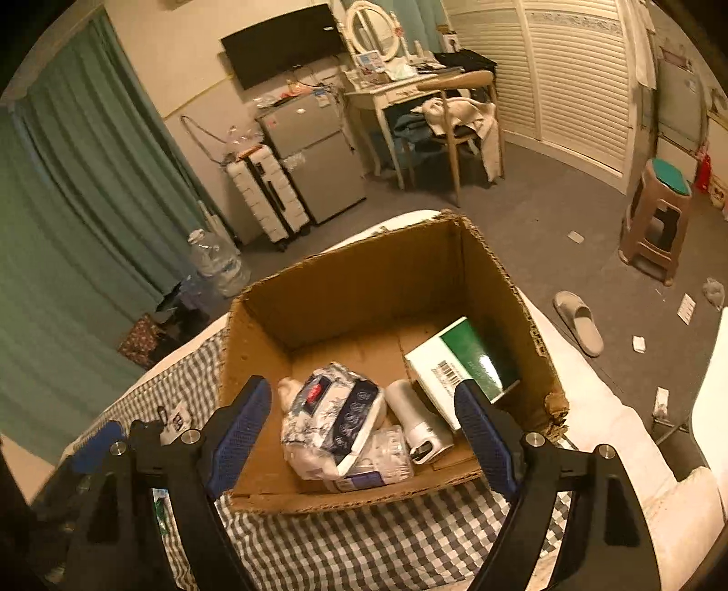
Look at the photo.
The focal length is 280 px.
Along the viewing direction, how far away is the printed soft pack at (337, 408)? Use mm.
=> About 262 millimeters
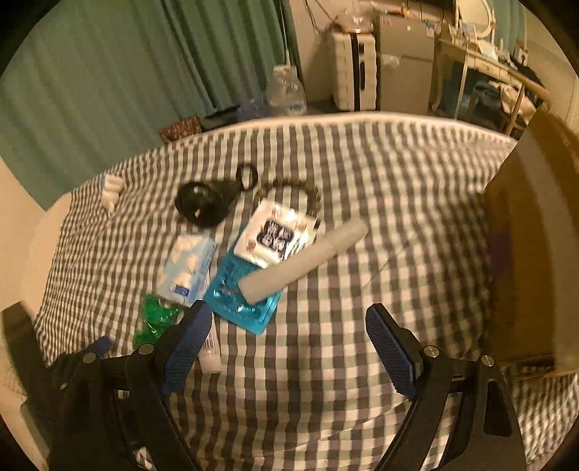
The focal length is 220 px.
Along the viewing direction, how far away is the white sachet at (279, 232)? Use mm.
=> About 206 millimeters
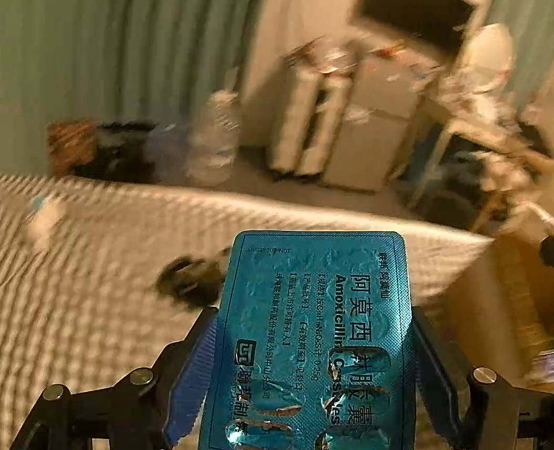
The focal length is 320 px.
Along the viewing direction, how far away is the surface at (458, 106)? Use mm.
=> About 1633 millimeters
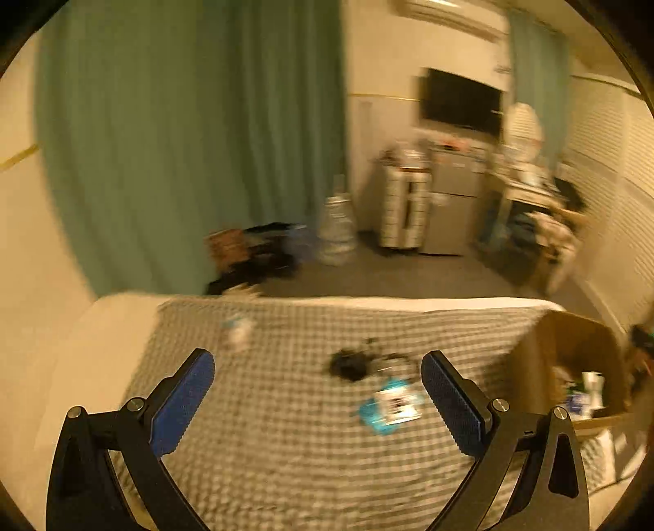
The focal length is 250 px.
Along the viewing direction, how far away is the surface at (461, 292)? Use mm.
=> About 1473 millimeters
